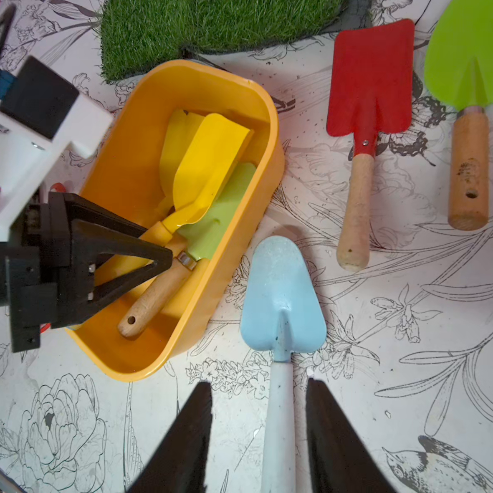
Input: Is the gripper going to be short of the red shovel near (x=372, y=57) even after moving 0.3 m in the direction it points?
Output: No
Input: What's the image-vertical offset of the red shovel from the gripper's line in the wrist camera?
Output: Up by 0.109 m
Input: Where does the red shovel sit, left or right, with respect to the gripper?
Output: Right
